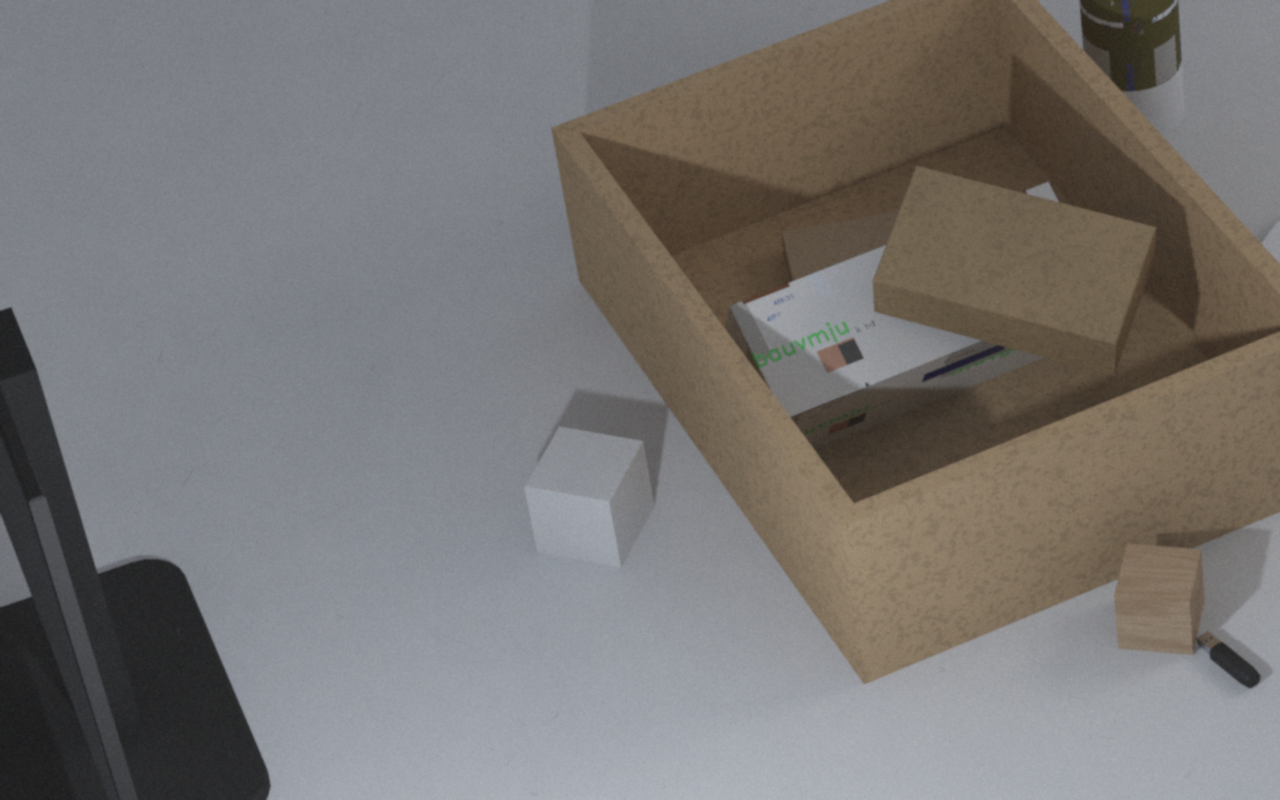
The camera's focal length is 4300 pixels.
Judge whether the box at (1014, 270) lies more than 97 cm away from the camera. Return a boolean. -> True
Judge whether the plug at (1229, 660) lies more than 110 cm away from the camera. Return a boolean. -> True
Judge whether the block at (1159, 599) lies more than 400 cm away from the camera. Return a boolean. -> False
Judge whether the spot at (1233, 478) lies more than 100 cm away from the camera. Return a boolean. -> True
